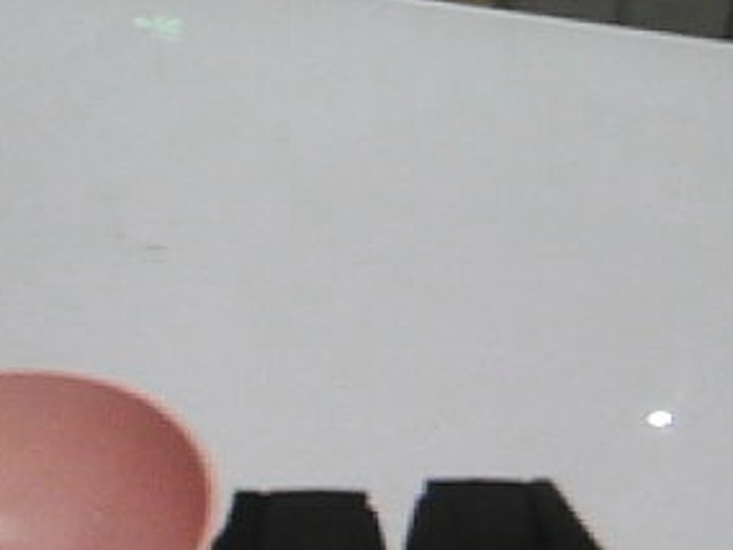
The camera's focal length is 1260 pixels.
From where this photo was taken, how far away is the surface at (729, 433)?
50.4 centimeters

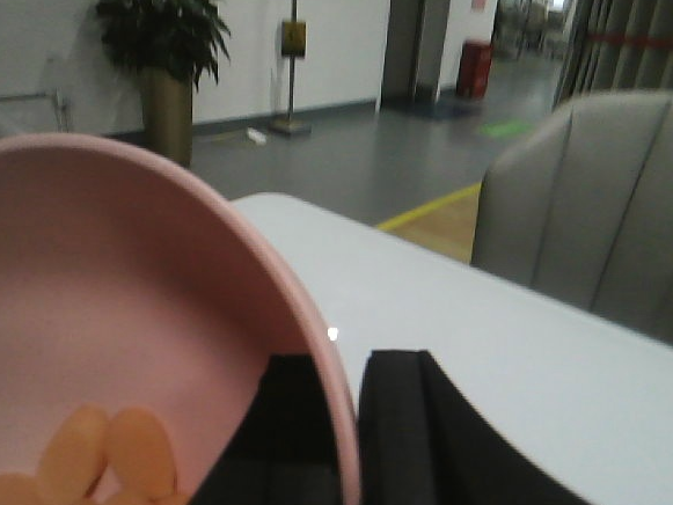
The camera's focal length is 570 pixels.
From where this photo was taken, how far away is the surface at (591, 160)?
104.2 centimeters

